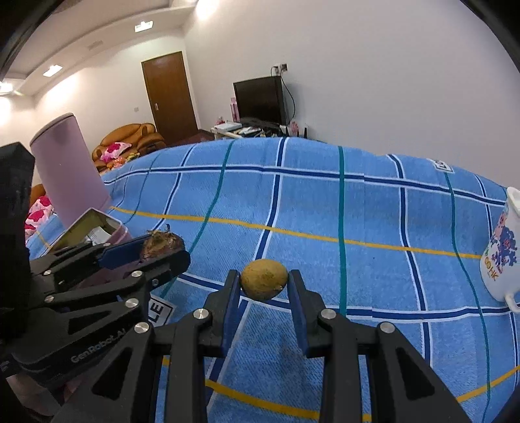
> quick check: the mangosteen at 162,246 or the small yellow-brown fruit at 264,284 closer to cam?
The small yellow-brown fruit
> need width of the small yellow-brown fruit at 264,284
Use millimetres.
About 27 millimetres
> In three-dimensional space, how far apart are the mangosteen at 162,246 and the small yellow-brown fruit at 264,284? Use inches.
About 3.3 inches
